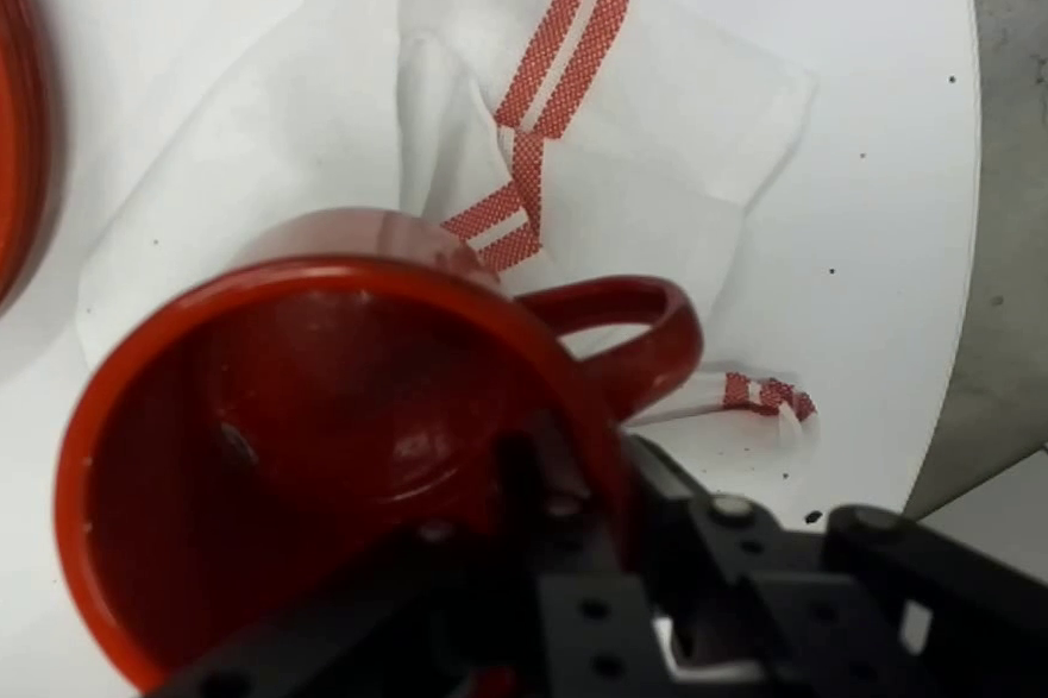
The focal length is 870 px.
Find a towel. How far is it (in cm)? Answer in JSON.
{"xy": [488, 93], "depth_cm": 28.1}
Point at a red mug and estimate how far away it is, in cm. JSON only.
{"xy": [297, 408], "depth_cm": 21.8}
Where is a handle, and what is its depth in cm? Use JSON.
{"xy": [641, 366], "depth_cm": 16.4}
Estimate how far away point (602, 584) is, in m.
0.104
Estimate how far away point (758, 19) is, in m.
0.278
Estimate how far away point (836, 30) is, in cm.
27.9
